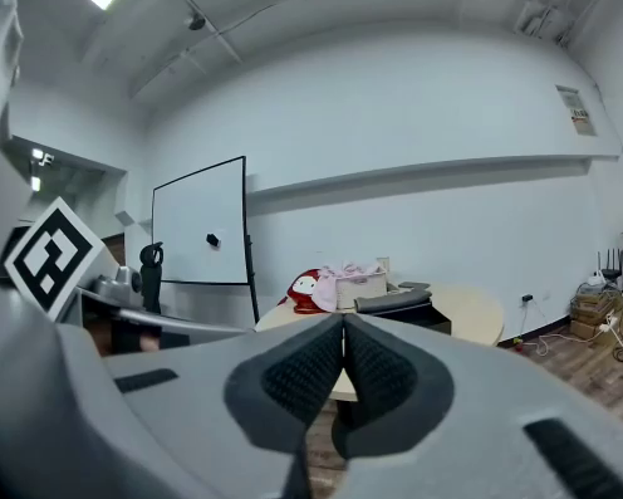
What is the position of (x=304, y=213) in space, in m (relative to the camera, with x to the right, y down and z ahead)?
(-0.055, -0.273, 1.420)

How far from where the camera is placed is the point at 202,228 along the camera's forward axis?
1.387 m

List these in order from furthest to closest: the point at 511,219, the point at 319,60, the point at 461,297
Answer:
the point at 319,60, the point at 511,219, the point at 461,297

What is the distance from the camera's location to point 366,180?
1.246 meters

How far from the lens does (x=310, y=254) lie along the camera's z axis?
4.678 ft

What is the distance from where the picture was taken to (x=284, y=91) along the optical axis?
129.7 centimetres

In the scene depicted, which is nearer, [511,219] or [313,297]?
[313,297]

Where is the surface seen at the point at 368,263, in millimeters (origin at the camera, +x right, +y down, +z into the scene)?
(394, 102, 1283)

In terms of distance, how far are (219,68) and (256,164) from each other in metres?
1.571

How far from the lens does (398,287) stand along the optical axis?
975mm

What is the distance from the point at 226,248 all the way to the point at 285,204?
54.5 centimetres

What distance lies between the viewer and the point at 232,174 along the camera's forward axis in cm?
128.3

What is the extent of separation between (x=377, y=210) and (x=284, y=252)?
0.771m

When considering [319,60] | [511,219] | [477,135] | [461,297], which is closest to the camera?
[461,297]

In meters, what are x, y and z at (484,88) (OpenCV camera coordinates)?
(1.270, -1.193, 0.748)

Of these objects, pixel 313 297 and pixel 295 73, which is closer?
pixel 313 297

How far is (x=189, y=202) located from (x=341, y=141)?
130.0 centimetres

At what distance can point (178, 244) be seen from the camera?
1.495 m

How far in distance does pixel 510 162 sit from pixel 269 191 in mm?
1868

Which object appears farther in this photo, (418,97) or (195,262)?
(195,262)

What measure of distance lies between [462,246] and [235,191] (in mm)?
1631

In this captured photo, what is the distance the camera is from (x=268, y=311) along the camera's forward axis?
5.147 ft

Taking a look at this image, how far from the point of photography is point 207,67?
1527 millimetres
